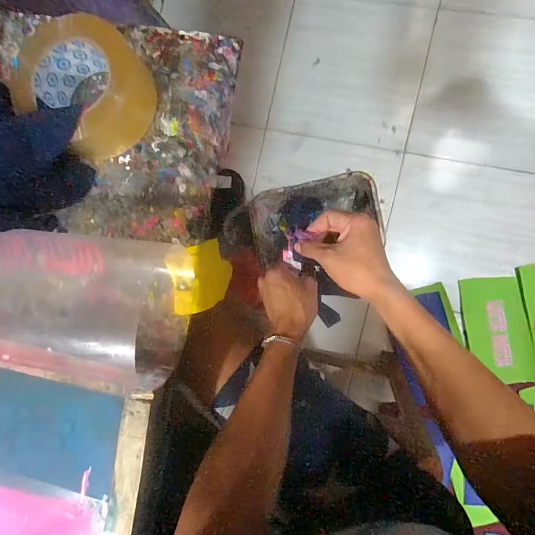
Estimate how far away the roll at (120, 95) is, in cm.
33.9
